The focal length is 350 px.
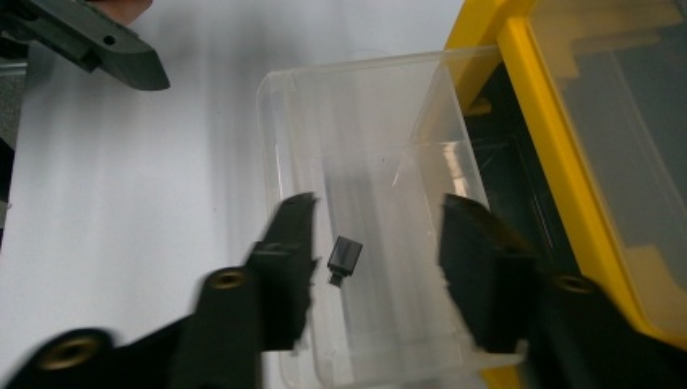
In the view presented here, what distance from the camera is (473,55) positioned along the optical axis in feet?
0.480

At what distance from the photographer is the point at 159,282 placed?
21.2 cm

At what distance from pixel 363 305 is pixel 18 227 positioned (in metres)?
0.221

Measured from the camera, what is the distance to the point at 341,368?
0.376ft

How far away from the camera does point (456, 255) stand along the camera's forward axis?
0.299 feet

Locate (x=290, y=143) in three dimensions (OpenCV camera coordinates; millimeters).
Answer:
(-20, -19, 134)

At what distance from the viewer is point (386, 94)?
161 mm

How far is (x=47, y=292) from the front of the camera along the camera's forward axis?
20.8cm

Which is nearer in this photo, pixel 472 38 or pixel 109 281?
pixel 472 38

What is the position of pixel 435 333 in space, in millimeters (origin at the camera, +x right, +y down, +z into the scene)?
(55, 83, 209)

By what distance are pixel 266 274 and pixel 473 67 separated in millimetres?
130

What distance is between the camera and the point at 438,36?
0.279m

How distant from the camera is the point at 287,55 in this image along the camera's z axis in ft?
0.881

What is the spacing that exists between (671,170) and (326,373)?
10.2 cm

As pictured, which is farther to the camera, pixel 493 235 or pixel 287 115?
pixel 287 115

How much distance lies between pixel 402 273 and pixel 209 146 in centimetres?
15.4

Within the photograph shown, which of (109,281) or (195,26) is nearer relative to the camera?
(109,281)
